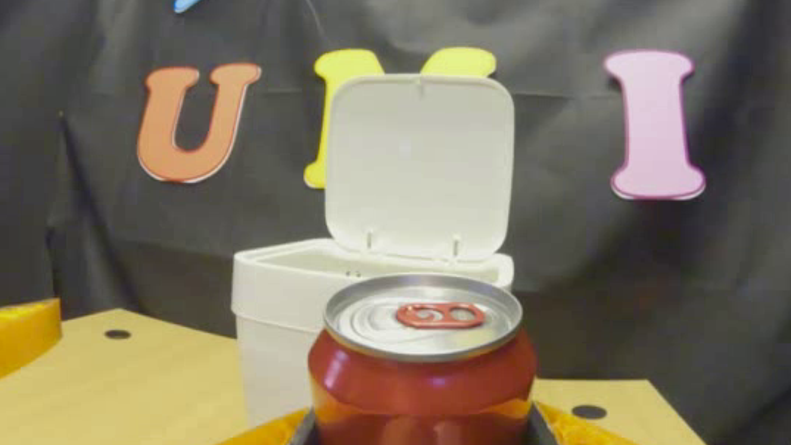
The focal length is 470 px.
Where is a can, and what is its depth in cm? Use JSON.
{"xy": [424, 364], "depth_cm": 10.0}
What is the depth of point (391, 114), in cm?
47.0
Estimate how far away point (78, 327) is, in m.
0.753
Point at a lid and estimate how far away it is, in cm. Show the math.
Pixel: (417, 195)
Endpoints: (327, 162), (512, 171)
Apparent span = √((512 − 327)² + (171 − 162)²) = 185 px
Actual span ≈ 19.4 cm
Distance from the camera = focal length × actual span ÷ apparent span = 470 × 19.4 ÷ 185 = 49.3 cm
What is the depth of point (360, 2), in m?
0.868
